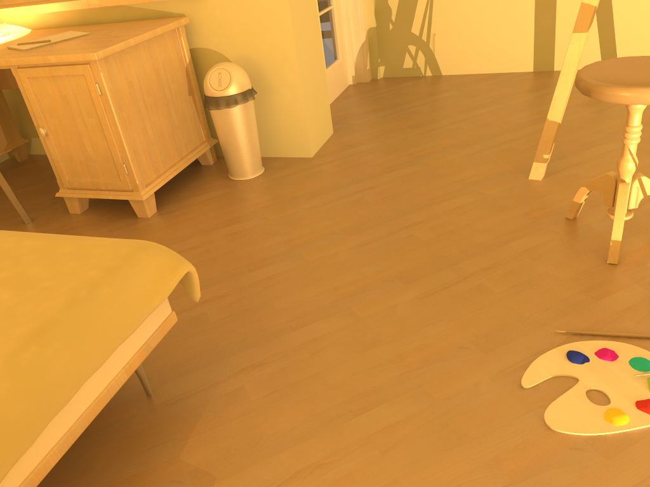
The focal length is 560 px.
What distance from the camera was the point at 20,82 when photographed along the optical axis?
2.32m

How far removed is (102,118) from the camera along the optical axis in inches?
89.3

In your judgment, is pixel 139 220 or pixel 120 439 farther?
pixel 139 220

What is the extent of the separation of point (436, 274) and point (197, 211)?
1.15m

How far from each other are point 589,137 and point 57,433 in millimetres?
2462

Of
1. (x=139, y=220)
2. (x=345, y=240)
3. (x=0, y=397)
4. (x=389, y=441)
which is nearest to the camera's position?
(x=0, y=397)

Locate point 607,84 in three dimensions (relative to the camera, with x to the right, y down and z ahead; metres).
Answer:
(0.78, -0.44, 1.55)

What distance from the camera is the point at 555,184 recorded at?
2259 mm

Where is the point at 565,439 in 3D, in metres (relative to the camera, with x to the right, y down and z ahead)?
(0.53, 0.43, 1.24)

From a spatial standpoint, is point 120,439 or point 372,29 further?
point 372,29

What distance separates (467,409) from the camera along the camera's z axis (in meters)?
1.35

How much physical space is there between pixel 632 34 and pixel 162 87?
2.72m

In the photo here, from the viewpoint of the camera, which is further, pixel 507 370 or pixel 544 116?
pixel 544 116

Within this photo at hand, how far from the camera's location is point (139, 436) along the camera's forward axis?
141 centimetres

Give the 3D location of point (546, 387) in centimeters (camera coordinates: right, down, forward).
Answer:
(54, 35, 137)

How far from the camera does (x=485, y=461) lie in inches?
48.0

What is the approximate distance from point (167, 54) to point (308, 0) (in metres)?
0.71

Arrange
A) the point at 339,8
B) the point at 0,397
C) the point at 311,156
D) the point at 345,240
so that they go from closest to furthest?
the point at 0,397 < the point at 345,240 < the point at 311,156 < the point at 339,8

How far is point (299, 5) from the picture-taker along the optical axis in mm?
2589

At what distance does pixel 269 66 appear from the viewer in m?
2.66

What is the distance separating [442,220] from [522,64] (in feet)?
6.51

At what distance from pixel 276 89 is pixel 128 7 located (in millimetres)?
832

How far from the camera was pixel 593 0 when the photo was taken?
1.99 meters
